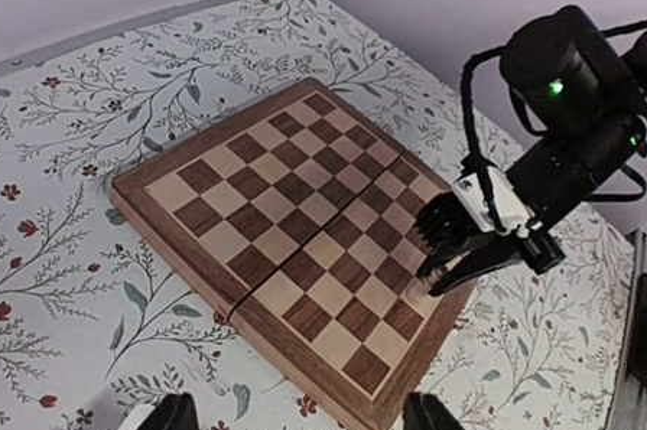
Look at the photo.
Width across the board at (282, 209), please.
Approximately 0.284 m.
